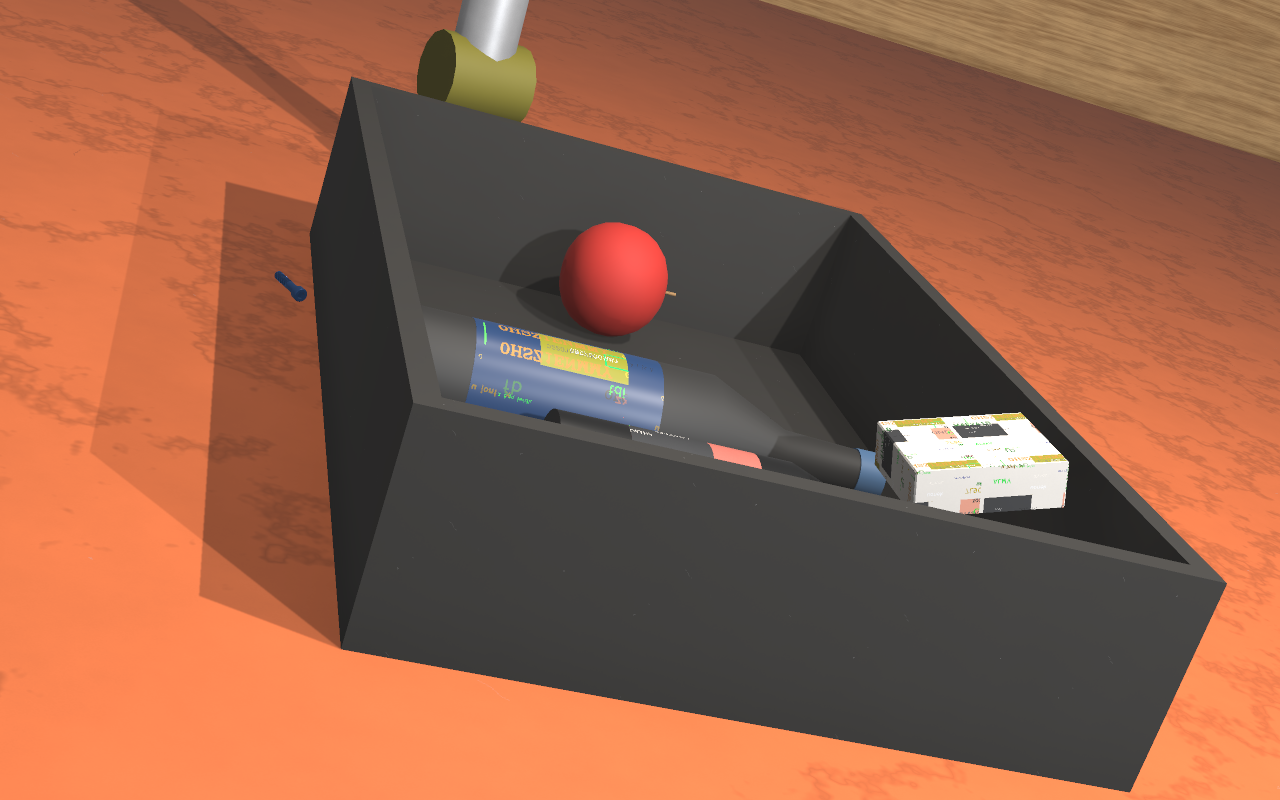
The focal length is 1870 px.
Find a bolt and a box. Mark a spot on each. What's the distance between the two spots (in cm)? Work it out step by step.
Bolt: pixel (293, 288), depth ≈ 121.3 cm
Box: pixel (971, 463), depth ≈ 96.8 cm
Difference across the image ≈ 41.1 cm
Depth difference = 121.3 − 96.8 = 24.5 cm
Straight-line distance = √(difference across the image² + depth difference²) = √(41.1² + 24.5²) = 47.8 cm
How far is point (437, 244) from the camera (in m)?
1.365
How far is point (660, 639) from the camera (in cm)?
84.3
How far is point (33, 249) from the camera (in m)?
1.152
